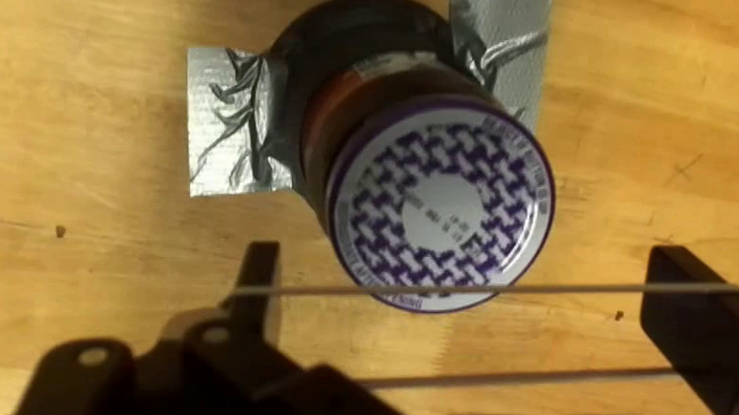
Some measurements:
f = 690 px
camera to pixel <686, 279> distance pls Approximately 14.8 centimeters.
Please give distance of pixel <686, 279> from pixel <702, 82>. Approximately 23.3 centimeters.
What is the distance between pixel <547, 355> and pixel <346, 135>, measured point to point? Approximately 24.7 centimeters.
Of pixel <183, 374> and pixel <629, 181>, which lies nearer to the camera? Pixel <183, 374>.
Which of the two, pixel <346, 135> or pixel <547, 355>, is further from the camera? Pixel <547, 355>.
I want to know how far pixel <591, 252> is from the camera. Approximately 37.1 centimeters.
